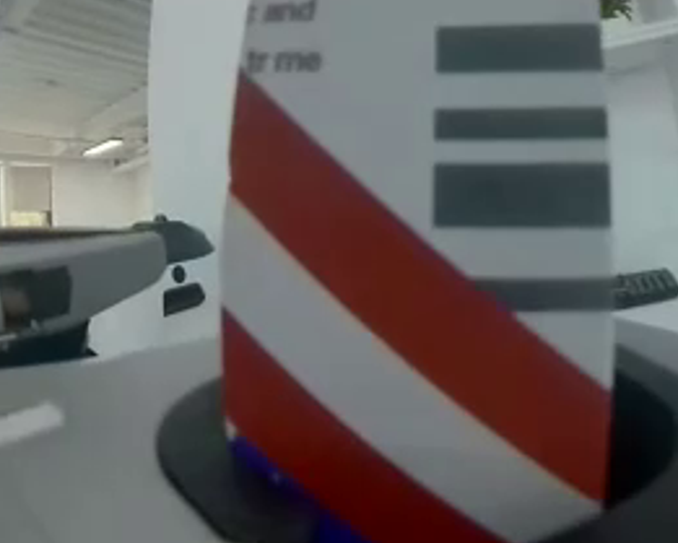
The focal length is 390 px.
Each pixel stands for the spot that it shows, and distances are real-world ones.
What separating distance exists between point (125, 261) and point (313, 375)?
0.161 metres

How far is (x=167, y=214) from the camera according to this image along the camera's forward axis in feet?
5.783

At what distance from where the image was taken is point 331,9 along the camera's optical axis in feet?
0.177

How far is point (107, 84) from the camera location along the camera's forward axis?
320.8 centimetres

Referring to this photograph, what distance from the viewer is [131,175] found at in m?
6.151

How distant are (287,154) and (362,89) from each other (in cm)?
1.6

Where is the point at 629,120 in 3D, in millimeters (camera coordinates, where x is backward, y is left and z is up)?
(-691, -662, 306)

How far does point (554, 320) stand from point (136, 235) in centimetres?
19.9

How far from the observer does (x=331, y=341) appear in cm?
6.4

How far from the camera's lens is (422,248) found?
2.20 inches

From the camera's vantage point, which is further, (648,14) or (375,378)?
(648,14)

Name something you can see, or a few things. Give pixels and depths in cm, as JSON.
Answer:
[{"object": "book", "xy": [419, 162], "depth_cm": 5.4}]

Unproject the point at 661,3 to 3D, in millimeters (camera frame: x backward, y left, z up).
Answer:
(-466, -621, 486)

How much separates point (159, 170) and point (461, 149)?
1.946 metres

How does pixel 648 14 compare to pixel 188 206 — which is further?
pixel 188 206

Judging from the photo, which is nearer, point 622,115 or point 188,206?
point 622,115

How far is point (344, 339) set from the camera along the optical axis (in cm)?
6.3

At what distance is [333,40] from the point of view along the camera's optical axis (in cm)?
5.5
